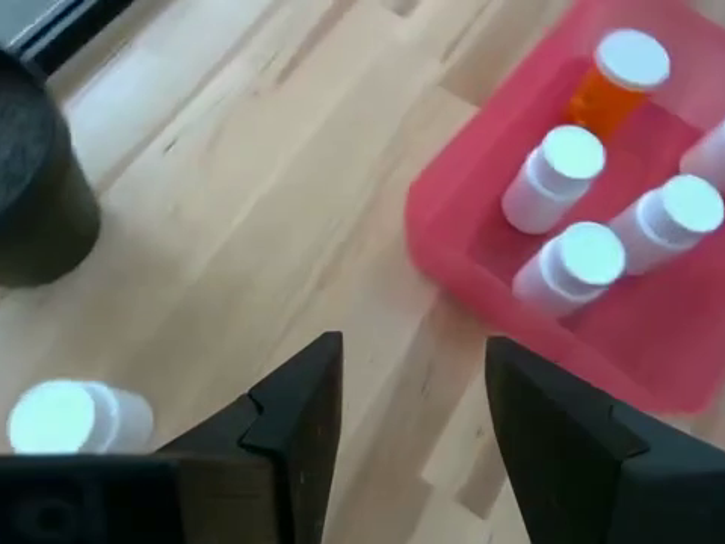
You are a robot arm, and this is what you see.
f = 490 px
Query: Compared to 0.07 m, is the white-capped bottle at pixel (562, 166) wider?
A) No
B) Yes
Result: A)
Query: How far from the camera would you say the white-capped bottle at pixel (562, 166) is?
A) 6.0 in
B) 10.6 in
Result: B)
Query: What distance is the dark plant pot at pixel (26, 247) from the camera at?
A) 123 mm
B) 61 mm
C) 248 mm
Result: C)
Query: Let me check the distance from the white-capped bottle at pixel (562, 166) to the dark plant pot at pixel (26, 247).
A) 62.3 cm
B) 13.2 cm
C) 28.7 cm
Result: C)
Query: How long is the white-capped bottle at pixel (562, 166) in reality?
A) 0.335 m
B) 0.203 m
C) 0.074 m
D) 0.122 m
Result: C)
